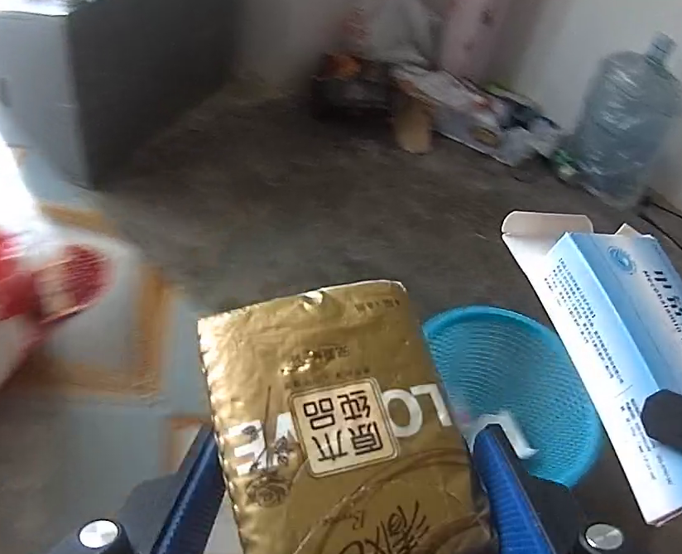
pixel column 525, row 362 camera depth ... 0.639 m
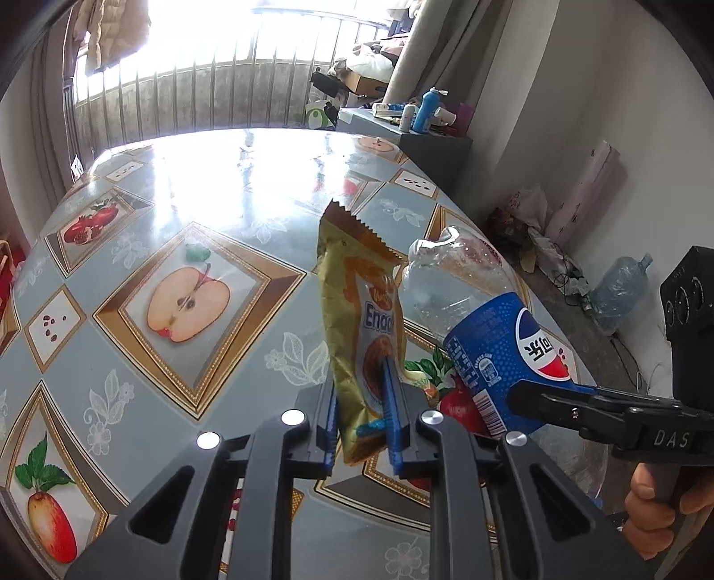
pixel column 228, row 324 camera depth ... 0.178 m
